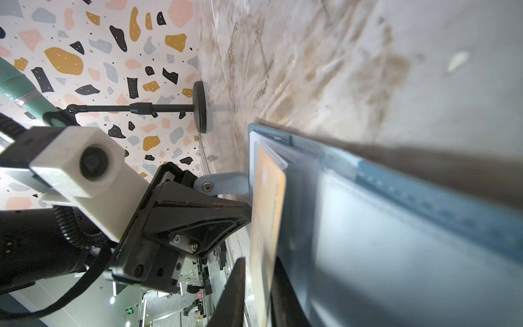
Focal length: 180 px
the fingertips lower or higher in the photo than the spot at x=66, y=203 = lower
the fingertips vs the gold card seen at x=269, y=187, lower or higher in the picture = lower
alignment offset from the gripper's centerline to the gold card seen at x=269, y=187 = right by 5 millimetres, up by 38 millimetres
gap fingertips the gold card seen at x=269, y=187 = 40 millimetres
